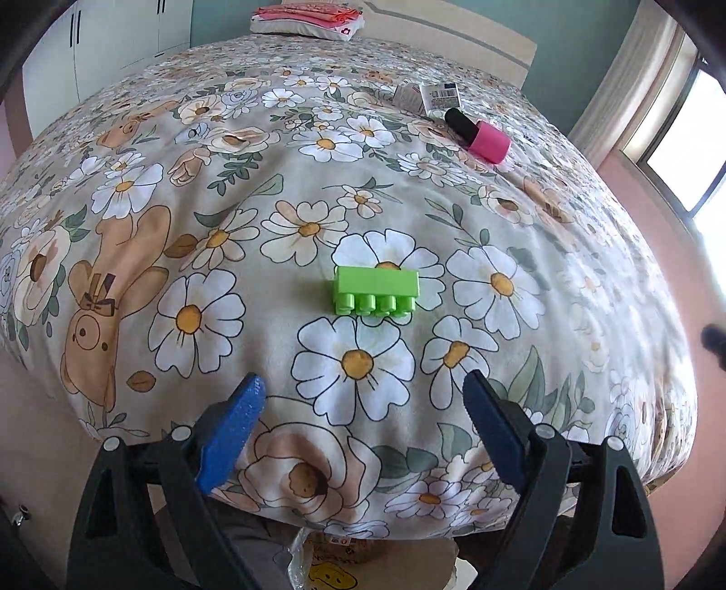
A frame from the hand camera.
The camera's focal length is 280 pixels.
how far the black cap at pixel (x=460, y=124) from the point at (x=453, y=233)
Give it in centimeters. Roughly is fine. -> 29
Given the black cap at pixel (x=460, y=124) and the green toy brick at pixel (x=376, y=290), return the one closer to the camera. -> green toy brick
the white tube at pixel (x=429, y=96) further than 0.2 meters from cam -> yes
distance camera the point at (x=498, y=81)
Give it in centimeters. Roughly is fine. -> 121
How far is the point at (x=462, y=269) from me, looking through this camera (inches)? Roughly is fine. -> 7
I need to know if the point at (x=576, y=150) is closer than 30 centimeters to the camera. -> no
